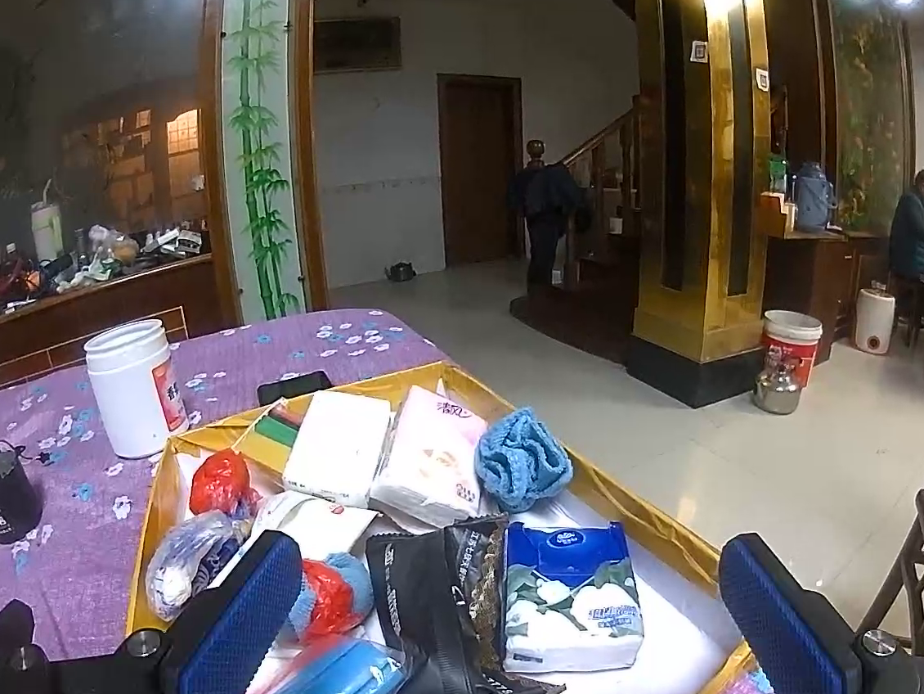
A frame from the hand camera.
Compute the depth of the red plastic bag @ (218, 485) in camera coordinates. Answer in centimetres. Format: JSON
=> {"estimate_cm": 26.7}
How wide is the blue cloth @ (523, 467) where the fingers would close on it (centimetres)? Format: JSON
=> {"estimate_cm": 4.4}
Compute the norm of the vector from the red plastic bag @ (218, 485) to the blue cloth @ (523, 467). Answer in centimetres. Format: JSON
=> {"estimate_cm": 18.5}
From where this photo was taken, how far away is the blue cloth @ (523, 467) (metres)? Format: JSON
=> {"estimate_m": 0.253}
